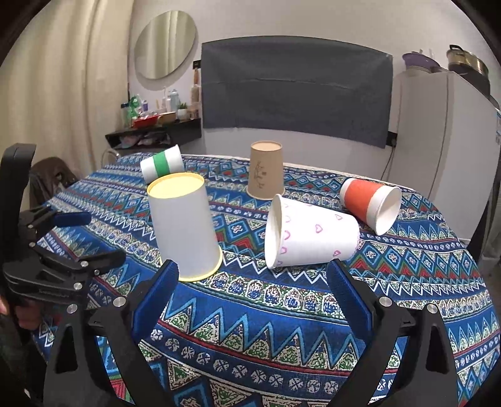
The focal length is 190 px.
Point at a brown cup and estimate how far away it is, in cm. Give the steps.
Position in the image: (265, 184)
Edges: (249, 170), (283, 170)
Size in pixels = 283 - 249 = 34 px
Physical size ≈ 5.6 cm
Distance = focal length * physical size / size in pixels = 190 * 5.6 / 34 = 31.3 cm
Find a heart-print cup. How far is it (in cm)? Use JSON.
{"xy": [303, 234], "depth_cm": 16.3}
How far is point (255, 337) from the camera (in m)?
0.131
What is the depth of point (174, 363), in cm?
10.4
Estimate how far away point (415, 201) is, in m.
0.322
